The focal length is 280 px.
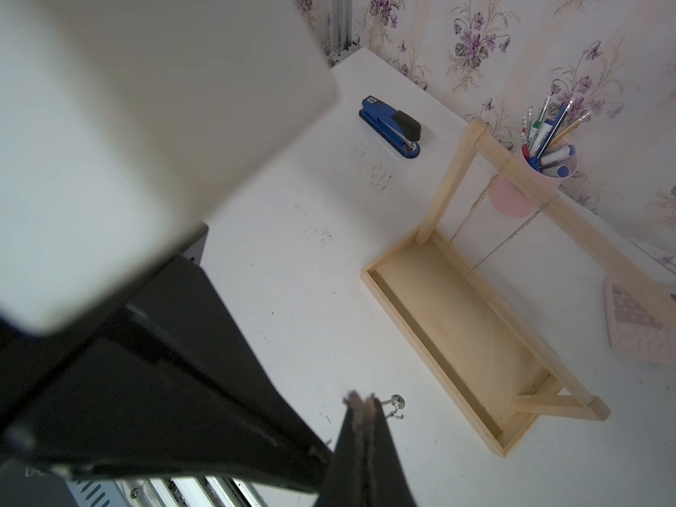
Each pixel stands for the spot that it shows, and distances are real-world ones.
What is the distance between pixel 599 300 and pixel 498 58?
0.44m

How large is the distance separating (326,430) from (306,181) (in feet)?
1.29

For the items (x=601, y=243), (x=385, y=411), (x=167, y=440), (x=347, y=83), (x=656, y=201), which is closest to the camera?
(x=167, y=440)

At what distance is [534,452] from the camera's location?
0.38 m

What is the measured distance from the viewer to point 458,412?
15.80 inches

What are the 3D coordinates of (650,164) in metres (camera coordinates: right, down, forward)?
(0.517, -0.137, 0.428)

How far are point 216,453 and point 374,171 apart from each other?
53.3 centimetres

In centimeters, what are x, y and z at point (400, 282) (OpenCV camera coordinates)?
(10.6, 4.5, 47.1)

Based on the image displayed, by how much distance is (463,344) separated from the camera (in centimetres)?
43.3

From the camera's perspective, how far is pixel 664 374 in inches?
16.11

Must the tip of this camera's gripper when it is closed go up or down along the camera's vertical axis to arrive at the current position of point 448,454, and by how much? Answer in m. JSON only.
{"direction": "down", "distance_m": 0.209}

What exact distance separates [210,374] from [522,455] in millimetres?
479

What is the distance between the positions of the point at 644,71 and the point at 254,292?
65.7cm

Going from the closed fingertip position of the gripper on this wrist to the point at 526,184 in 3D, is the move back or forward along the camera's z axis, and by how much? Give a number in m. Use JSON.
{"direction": "forward", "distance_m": 0.157}

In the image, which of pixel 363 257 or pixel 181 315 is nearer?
pixel 181 315

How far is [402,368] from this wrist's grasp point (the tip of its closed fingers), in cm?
36.0

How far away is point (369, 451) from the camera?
71mm

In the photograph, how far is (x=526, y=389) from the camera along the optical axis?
0.41m

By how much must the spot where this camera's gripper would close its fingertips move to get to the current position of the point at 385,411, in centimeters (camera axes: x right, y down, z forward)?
(6.2, 16.1, 31.0)

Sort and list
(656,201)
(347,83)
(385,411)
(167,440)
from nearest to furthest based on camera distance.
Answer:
1. (167,440)
2. (385,411)
3. (656,201)
4. (347,83)

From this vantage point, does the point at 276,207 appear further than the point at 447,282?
Yes

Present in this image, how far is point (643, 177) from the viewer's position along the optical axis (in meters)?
0.45

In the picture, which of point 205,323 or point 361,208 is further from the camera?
point 361,208

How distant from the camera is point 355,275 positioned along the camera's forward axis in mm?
480

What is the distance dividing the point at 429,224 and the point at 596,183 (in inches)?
14.42

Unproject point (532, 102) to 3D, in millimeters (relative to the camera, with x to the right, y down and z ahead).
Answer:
(364, -264, 502)

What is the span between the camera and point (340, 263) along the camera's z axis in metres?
0.49
